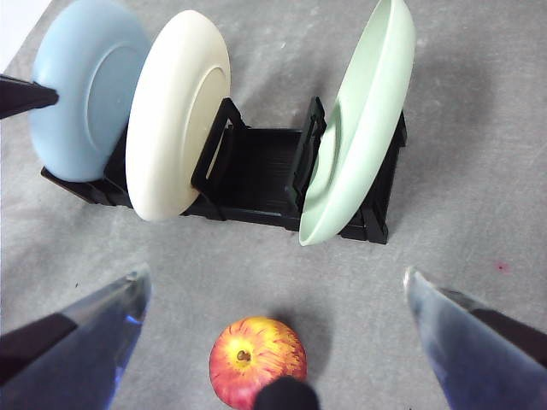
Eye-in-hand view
Prompt: Now find how far the spot at pixel x=183, y=271 is from the spot at pixel x=138, y=365. Report lengths in metres. Number only.
Response: 0.100

Prompt: Need depth of the spot at pixel x=523, y=77 from the camera. Report lengths in metres. Number only.
Response: 0.370

Prompt: Along the viewing direction, how far away is the spot at pixel x=370, y=231? Report lengths in metres. Number only.
Response: 0.333

Prompt: Is the spot at pixel x=183, y=271 set back farther from the camera than the spot at pixel x=10, y=280?
Response: no

Prompt: Which is nearer to the camera, would you say: the spot at pixel x=126, y=270 or the spot at pixel x=138, y=365?
Response: spot at pixel x=138, y=365

Prompt: Straight-line distance, the spot at pixel x=523, y=77 to the spot at pixel x=10, y=280? Report lengths in metres. Number only.
Response: 0.643

Prompt: Determine the distance from the spot at pixel x=370, y=231 to the spot at pixel x=298, y=128. Report lengths in metres. Number only.
Response: 0.148

Prompt: Find the distance between the spot at pixel x=298, y=128 and the camera. Report lengths in metres. Number only.
Response: 0.420

